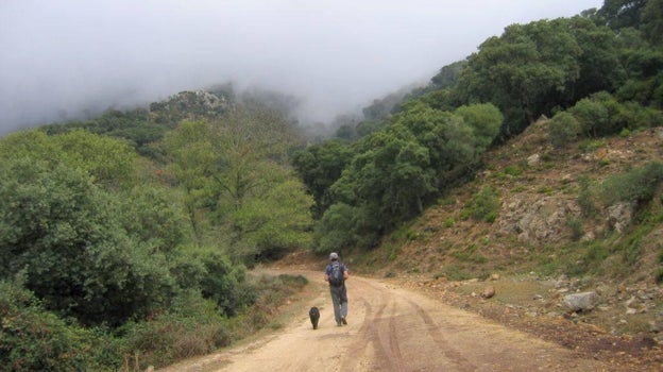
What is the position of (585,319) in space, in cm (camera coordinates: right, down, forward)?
(484, 254, 955)

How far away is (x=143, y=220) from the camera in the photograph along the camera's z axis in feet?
55.4

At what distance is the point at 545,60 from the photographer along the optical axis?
36.9m

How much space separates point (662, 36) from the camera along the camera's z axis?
127ft

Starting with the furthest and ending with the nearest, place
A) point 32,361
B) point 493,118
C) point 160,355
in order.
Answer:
1. point 493,118
2. point 160,355
3. point 32,361

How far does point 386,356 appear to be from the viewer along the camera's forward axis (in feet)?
27.1

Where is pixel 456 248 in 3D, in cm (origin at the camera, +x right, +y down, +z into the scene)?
(726, 362, 2920)

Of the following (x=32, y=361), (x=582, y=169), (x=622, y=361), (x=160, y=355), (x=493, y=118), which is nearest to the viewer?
(x=622, y=361)

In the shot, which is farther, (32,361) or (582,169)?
(582,169)

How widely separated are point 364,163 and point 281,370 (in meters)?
34.2

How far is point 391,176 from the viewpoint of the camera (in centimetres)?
3584

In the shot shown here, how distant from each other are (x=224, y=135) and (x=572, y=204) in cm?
2126

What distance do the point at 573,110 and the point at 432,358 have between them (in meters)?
29.4

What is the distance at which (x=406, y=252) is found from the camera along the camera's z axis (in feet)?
112

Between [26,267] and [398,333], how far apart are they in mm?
7754

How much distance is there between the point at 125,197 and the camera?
64.3ft

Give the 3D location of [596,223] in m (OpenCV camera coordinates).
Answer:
(11.23, 1.60, 21.27)

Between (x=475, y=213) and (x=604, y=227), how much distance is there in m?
11.2

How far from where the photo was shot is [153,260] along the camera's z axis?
43.7 ft

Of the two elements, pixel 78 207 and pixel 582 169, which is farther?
pixel 582 169

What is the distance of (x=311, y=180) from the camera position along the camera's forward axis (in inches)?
2437

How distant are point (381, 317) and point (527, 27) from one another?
110ft
